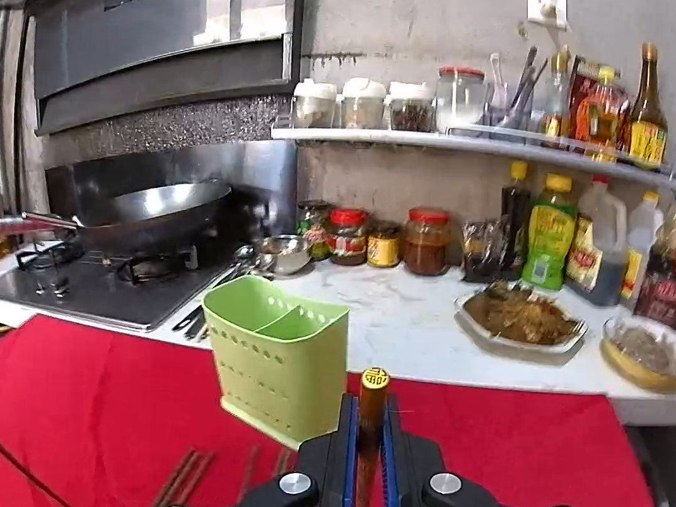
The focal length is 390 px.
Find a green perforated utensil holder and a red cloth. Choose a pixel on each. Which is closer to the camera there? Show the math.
Green perforated utensil holder: pixel (279, 346), depth ≈ 32.3 cm
Red cloth: pixel (101, 411), depth ≈ 38.5 cm
Compare the depths: 32.3 < 38.5
Closer: green perforated utensil holder
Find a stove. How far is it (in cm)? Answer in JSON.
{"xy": [125, 292], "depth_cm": 65.5}
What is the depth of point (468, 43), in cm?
63.7
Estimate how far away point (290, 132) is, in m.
0.658
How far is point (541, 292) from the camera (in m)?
0.752
